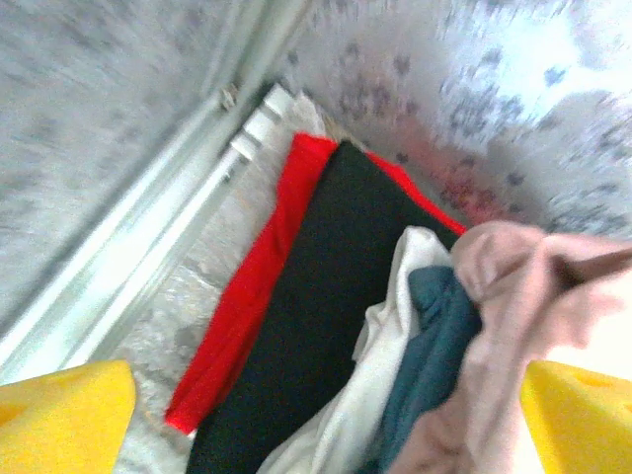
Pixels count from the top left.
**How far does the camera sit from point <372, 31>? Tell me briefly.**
Along the camera's viewing axis, point <372, 31> is 23.3 centimeters out.

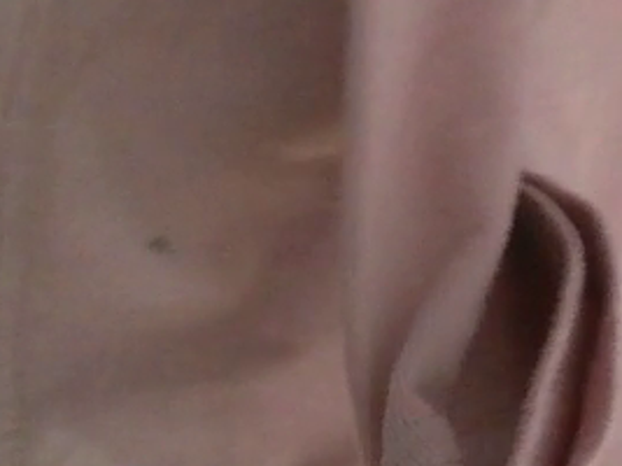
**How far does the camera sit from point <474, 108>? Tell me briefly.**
Along the camera's viewing axis, point <474, 108> is 14.7 centimeters out.

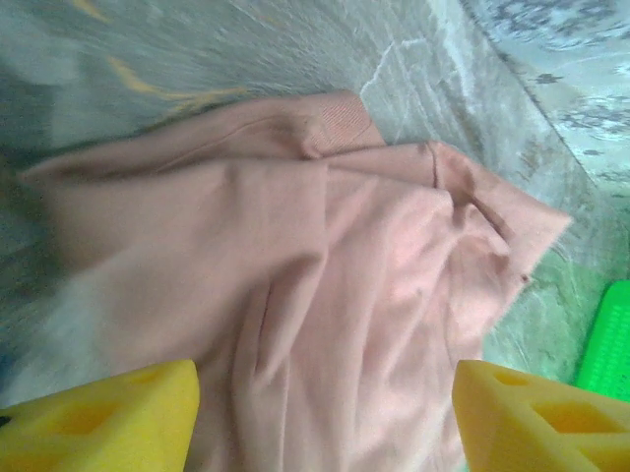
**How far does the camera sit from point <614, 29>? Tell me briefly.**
Along the camera's viewing axis, point <614, 29> is 17.0 centimeters out.

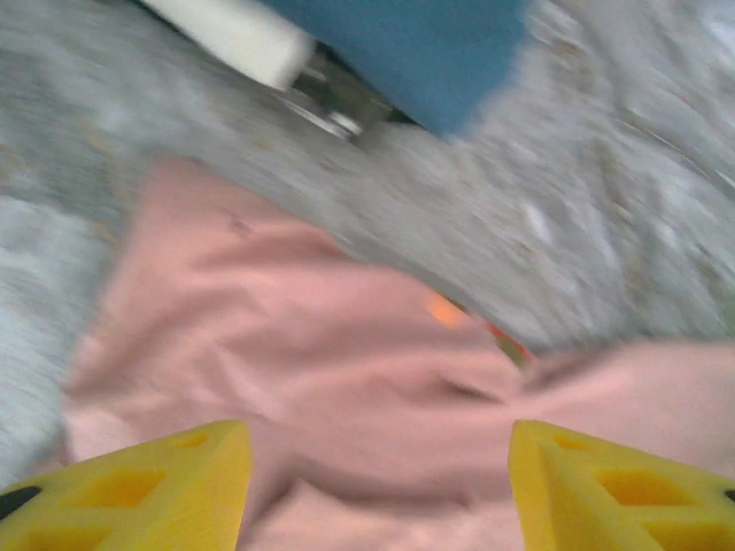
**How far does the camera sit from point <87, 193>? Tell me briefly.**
Along the camera's viewing axis, point <87, 193> is 19.7 centimeters out.

